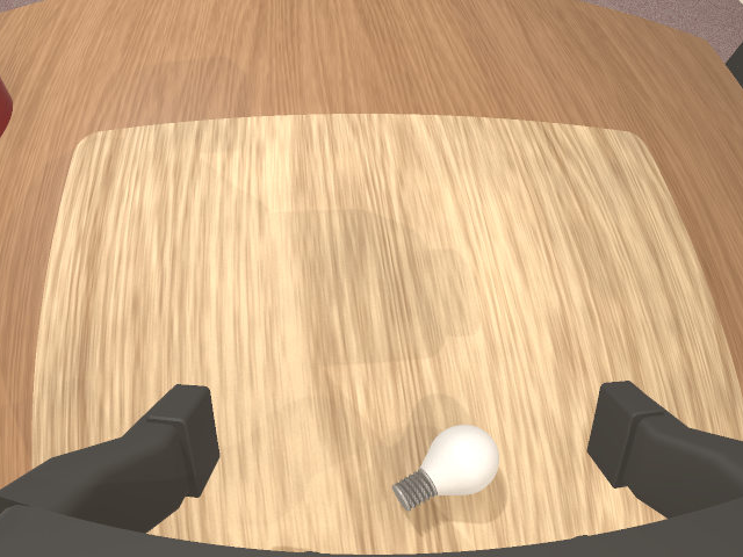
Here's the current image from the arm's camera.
displacement to the spot at (413,237), fingertip origin, gripper axes
[inches]
0 inches to the right / 1 inch up / 4 inches forward
Am I, at my fingertips, closer than 3.3 inches to the bulb?
yes
Tell me the sideways offset of the spot at (596,354) relative to the end effector. [inches]
4 inches to the right
What is the lateral distance, with direction, from the gripper tips to the spot at (683,389)? [inches]
6 inches to the right
how far do the fingers have to go forward to get to the spot at (683,389)
[inches]
around 3 inches
